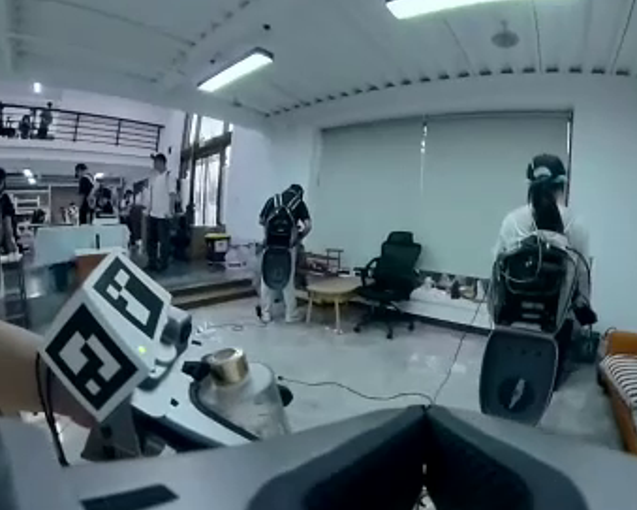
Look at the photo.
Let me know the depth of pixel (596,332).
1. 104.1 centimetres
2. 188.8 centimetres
2.

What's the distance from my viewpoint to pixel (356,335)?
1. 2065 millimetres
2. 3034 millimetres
2.

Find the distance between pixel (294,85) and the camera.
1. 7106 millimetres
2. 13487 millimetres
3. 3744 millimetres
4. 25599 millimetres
3.

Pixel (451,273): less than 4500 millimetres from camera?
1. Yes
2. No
1.

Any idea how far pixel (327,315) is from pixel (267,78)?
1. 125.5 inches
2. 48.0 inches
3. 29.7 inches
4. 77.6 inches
1.

